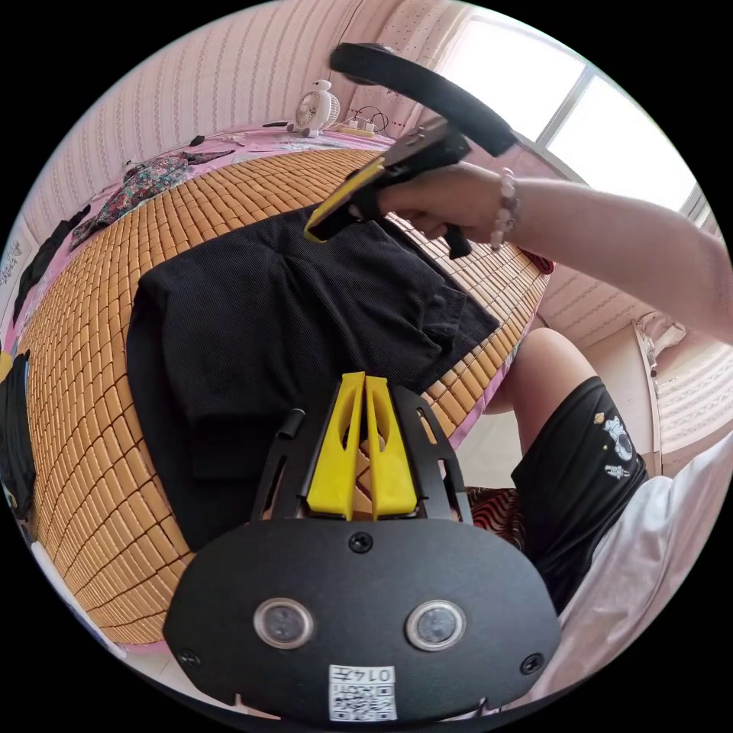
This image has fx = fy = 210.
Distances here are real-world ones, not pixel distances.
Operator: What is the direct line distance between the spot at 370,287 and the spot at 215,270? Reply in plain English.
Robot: It comes to 0.224 m.
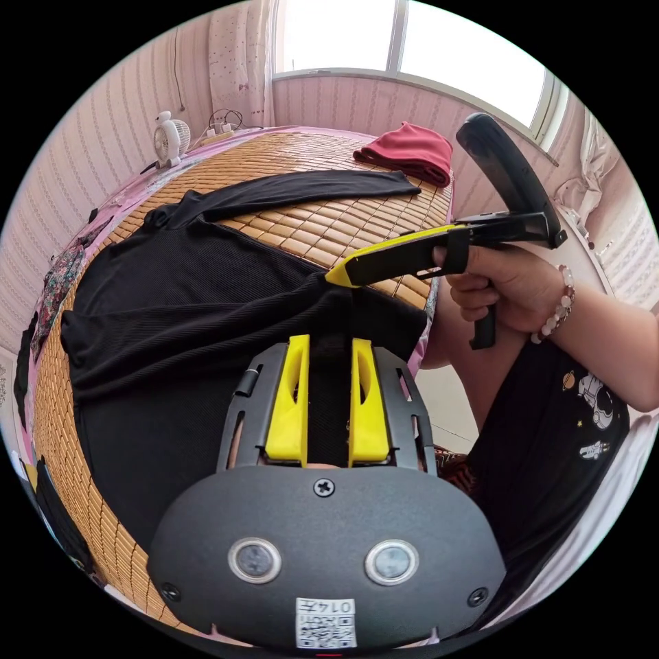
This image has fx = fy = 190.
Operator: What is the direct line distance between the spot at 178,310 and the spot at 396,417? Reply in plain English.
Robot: It comes to 0.265 m.
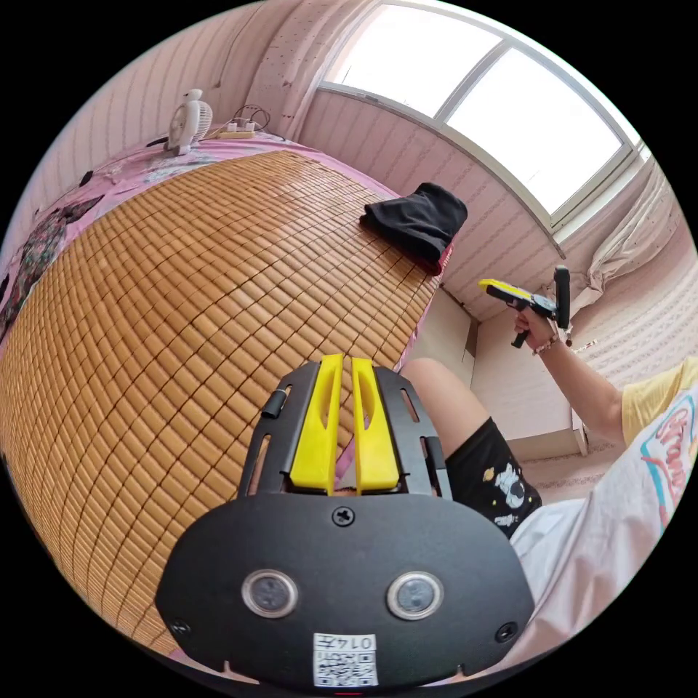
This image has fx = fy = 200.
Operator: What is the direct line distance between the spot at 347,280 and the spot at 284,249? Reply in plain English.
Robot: It comes to 0.146 m.
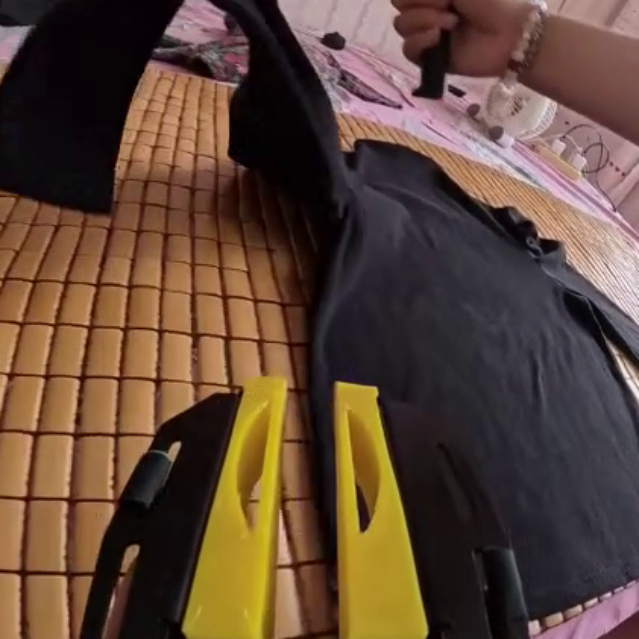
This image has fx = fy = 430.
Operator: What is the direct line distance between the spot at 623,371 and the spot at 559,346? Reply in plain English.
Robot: It comes to 0.165 m.
